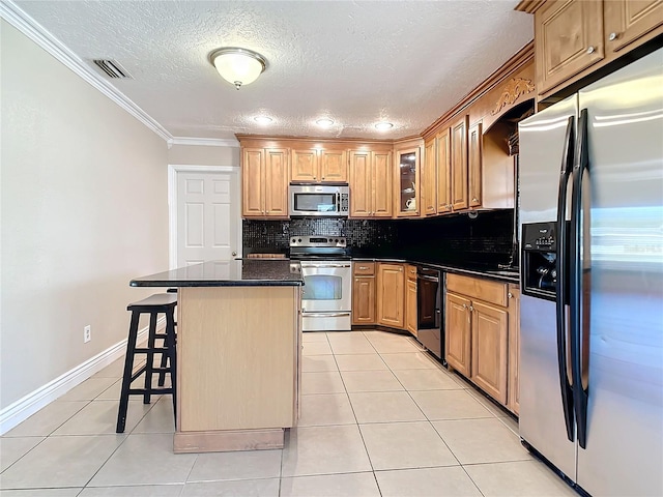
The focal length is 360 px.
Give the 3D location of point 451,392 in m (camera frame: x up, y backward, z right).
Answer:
(-1.02, -2.56, 0.85)

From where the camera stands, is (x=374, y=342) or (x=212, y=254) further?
(x=212, y=254)

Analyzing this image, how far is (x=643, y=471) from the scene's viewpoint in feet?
3.92

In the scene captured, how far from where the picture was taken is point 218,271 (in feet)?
6.73

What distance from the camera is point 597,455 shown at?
1.36 meters

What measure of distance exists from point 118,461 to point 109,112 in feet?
8.92

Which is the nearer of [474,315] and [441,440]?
[441,440]

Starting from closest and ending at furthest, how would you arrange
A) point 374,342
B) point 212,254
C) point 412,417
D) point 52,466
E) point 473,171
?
point 52,466 < point 412,417 < point 473,171 < point 374,342 < point 212,254

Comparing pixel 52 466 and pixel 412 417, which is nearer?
pixel 52 466

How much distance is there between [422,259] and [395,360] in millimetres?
1237

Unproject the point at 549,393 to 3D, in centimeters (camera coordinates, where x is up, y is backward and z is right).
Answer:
(-65, -161, 98)

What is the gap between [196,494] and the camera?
150 cm

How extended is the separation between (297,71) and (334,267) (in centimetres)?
220

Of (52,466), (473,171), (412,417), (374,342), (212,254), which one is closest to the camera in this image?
(52,466)

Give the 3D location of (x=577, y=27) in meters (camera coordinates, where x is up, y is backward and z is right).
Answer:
(0.96, -1.57, 1.07)

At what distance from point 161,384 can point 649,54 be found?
3.07m

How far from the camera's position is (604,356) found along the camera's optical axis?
1316 mm

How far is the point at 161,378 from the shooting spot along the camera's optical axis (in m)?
2.49

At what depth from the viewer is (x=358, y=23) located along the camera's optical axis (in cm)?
211

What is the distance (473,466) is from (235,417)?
1177mm

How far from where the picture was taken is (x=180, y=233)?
15.0 feet

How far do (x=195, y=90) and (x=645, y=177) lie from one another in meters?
3.08

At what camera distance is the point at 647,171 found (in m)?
1.17
